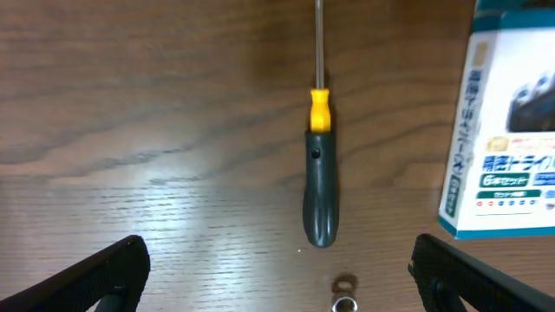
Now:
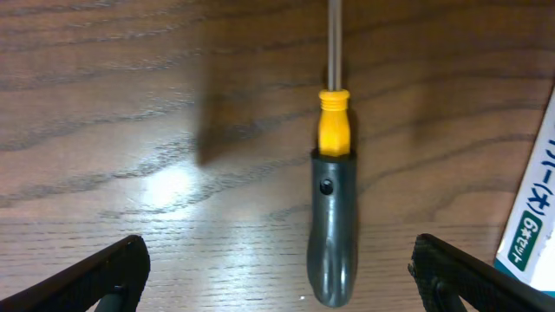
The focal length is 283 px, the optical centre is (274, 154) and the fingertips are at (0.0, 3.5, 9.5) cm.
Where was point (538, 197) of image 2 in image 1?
[457, 163]
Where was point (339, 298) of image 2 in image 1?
[326, 239]
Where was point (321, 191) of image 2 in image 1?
[312, 156]
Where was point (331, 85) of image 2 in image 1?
[318, 85]
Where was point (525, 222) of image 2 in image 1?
[452, 182]
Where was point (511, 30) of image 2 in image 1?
[431, 54]
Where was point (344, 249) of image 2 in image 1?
[329, 199]
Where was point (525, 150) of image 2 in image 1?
[448, 133]
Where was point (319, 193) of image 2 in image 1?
[311, 158]
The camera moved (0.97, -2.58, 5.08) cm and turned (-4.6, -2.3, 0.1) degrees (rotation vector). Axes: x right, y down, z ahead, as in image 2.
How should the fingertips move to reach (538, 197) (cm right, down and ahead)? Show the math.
Same point in image 1: (457, 163)
Lens distortion: small
With the camera's turn undone = (457, 163) rotated by (4.6, 2.3, -0.1) degrees = (474, 140)
Shift in x = 474 - 538 = -64 px
Pixels from centre = 474 - 274 = 200 px
Depth = (focal length × move right - pixels from centre × move ahead) / shift = (283 × 0.97 - 200 × 5.08) / (-64) = (274.51 - 1016) / (-64) = -741.49 / (-64) = 11.6 cm
Right of the camera = (x - centre x) × depth / focal length = (538 - 274) × 11.6 / 283 = 10.8 cm
Down from the camera = (y - centre y) × depth / focal length = (197 - 154) × 11.6 / 283 = 1.8 cm
Offset = (right, down, depth) - fingertips = (10.8, 1.8, 11.6) - (0.0, 3.5, 9.5) = (10.8, -1.7, 2.1) cm
Between the fingers? no
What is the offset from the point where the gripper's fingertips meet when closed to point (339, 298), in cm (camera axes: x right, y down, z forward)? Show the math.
Same point in image 1: (326, 239)
Lens distortion: small
With the camera's turn undone = (326, 239) rotated by (4.6, 2.3, -0.1) degrees = (337, 215)
Shift in y = 215 - 298 = -83 px
Pixels from centre = 215 - 154 = 61 px
Depth = (focal length × move down - pixels from centre × move ahead) / shift = (283 × (-2.58) - 61 × 5.08) / (-83) = (-730.14 - 309.88) / (-83) = -1040.02 / (-83) = 12.5 cm
Right of the camera = (x - centre x) × depth / focal length = (339 - 274) × 12.5 / 283 = 2.9 cm
Down from the camera = (y - centre y) × depth / focal length = (298 - 154) × 12.5 / 283 = 6.4 cm
Offset = (right, down, depth) - fingertips = (2.9, 6.4, 12.5) - (0.0, 3.5, 9.5) = (2.9, 2.9, 3.0) cm
Between the fingers? no
